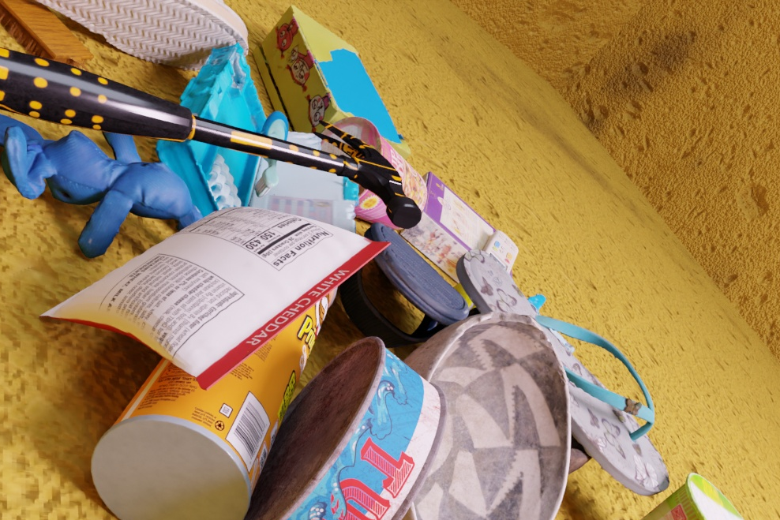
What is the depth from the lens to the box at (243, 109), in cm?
61.3
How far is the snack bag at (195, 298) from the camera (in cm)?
38.7
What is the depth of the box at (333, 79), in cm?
84.2
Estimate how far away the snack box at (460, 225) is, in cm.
89.0
